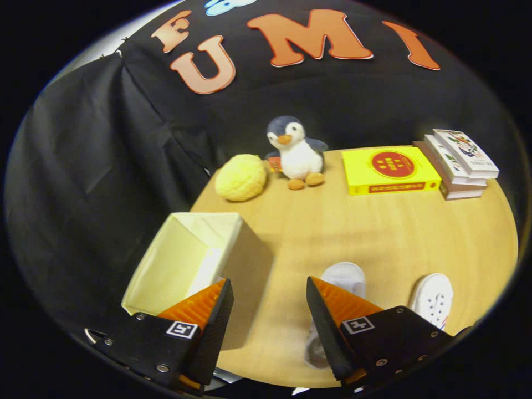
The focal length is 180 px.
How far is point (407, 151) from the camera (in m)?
0.40
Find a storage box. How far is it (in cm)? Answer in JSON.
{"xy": [206, 248], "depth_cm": 41.6}
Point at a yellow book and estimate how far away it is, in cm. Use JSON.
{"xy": [386, 169], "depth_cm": 38.2}
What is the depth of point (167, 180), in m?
0.90
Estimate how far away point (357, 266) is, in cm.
28.7
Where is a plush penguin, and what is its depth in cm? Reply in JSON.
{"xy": [300, 148], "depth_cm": 44.7}
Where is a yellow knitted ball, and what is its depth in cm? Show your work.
Location: (241, 178)
Endpoints: (216, 177), (266, 177)
Size in pixels = 266 - 216 = 50 px
Physical size: about 14.7 cm
Depth = focal length * physical size / size in pixels = 180 * 14.7 / 50 = 52.9 cm
